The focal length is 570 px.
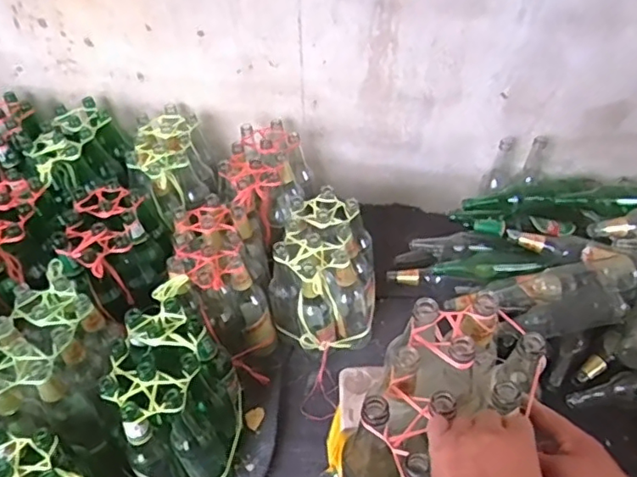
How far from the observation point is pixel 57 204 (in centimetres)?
128.8

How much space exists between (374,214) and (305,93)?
13.76 inches

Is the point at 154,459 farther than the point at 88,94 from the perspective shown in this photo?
No

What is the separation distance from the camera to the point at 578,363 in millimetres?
1130

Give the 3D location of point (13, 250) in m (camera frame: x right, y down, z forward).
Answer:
(-0.608, 0.025, 1.131)

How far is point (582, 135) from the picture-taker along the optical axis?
4.361ft

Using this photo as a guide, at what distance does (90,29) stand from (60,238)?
52.3cm

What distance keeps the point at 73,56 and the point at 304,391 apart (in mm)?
944

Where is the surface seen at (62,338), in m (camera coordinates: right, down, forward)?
(-0.423, 0.166, 0.926)

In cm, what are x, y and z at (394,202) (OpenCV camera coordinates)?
(19.7, -9.0, 146.6)

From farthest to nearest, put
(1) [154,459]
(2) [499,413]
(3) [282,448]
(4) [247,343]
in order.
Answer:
(4) [247,343] → (3) [282,448] → (1) [154,459] → (2) [499,413]

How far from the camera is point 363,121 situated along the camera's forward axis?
1342mm

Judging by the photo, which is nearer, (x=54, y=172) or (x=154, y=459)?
(x=154, y=459)

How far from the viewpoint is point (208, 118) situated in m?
1.399

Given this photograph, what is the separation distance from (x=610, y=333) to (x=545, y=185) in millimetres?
346

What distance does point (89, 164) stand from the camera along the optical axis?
134.1cm

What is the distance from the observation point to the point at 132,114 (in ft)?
4.741

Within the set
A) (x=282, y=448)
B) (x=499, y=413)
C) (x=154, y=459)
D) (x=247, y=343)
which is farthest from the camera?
(x=247, y=343)

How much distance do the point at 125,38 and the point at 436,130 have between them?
72.9 cm

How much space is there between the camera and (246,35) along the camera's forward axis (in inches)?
48.09

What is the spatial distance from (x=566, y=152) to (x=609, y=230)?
251 mm

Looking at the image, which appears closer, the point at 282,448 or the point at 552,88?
the point at 282,448

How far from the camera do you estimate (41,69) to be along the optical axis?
4.615 feet
